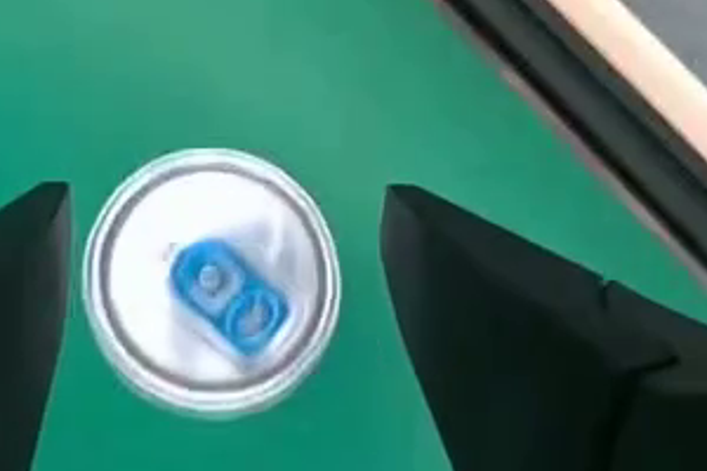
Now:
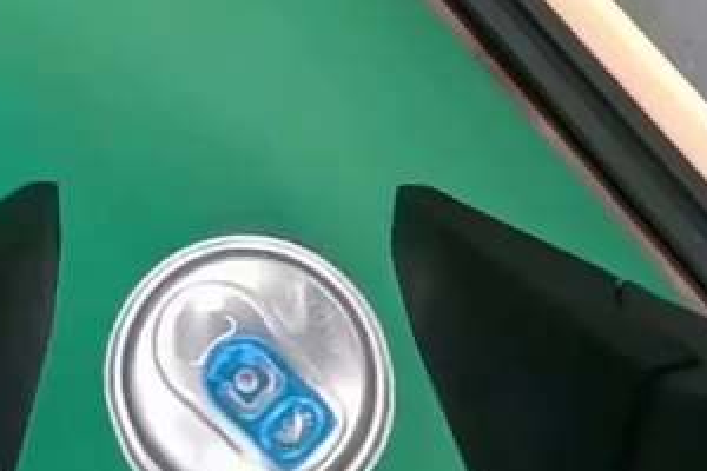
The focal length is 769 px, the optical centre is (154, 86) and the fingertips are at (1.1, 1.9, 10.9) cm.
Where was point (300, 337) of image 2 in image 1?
[257, 238]
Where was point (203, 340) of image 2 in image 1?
[171, 243]
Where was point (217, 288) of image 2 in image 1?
[184, 197]
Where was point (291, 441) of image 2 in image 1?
[251, 330]
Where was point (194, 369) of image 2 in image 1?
[163, 268]
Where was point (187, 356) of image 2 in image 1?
[157, 257]
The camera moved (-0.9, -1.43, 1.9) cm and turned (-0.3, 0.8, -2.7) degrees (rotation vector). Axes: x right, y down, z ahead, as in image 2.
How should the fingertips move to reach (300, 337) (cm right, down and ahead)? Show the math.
In image 1: (257, 238)
Lens distortion: small
With the camera's turn undone = (257, 238) rotated by (0.3, -0.8, 2.7) degrees = (239, 238)
Disparity in y = 238 - 337 = -99 px
Pixels from centre = 238 - 86 = 152 px
Depth = (focal length * move down - pixels from centre * move ahead) / disparity = (769 * (-1.43) - 152 * 1.9) / (-99) = (-1099.67 - 288.8) / (-99) = -1388.47 / (-99) = 14.0 cm
Right of the camera = (x - centre x) * depth / focal length = (300 - 154) * 14.0 / 769 = 2.7 cm
Down from the camera = (y - centre y) * depth / focal length = (337 - 86) * 14.0 / 769 = 4.6 cm
From the fingertips = (right, down, depth) - fingertips = (2.7, 4.6, 14.0) - (1.1, 1.9, 10.9) = (1.6, 2.7, 3.1) cm
Would the fingertips close on that exact spot? no
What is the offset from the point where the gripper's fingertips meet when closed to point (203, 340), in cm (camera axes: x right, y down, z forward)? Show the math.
In image 1: (171, 243)
Lens distortion: small
With the camera's turn undone = (171, 243) rotated by (0.3, -0.8, 2.7) degrees = (153, 239)
Disparity in y = 239 - 340 = -101 px
Pixels from centre = 239 - 86 = 153 px
Depth = (focal length * move down - pixels from centre * move ahead) / disparity = (769 * (-1.43) - 153 * 1.9) / (-101) = (-1099.67 - 290.7) / (-101) = -1390.37 / (-101) = 13.8 cm
Right of the camera = (x - centre x) * depth / focal length = (203 - 154) * 13.8 / 769 = 0.9 cm
Down from the camera = (y - centre y) * depth / focal length = (340 - 86) * 13.8 / 769 = 4.6 cm
From the fingertips = (right, down, depth) - fingertips = (0.9, 4.6, 13.8) - (1.1, 1.9, 10.9) = (-0.2, 2.7, 2.9) cm
Would the fingertips close on that exact spot? no
